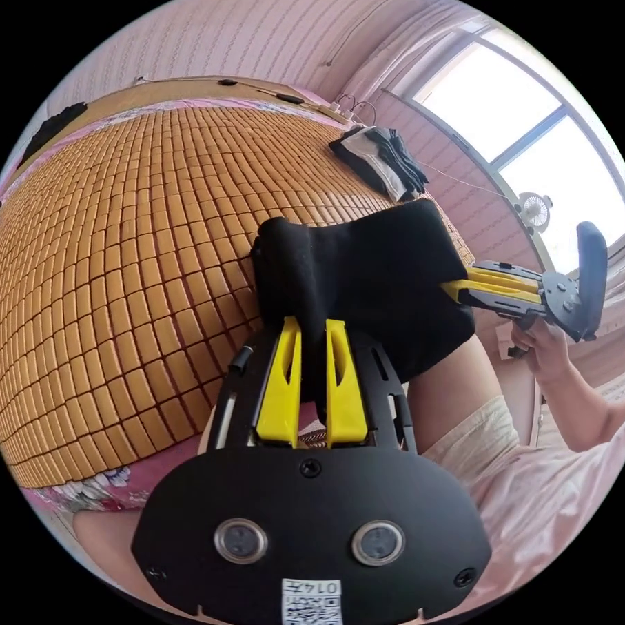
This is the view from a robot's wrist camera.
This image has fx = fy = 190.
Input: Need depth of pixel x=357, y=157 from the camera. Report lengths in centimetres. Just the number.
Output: 47
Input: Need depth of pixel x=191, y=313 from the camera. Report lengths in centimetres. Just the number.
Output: 20
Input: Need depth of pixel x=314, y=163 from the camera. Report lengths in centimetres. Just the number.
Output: 44
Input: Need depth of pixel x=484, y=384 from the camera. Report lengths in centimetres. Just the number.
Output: 25
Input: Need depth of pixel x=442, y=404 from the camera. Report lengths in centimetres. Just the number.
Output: 27
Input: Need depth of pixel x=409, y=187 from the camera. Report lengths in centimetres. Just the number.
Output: 50
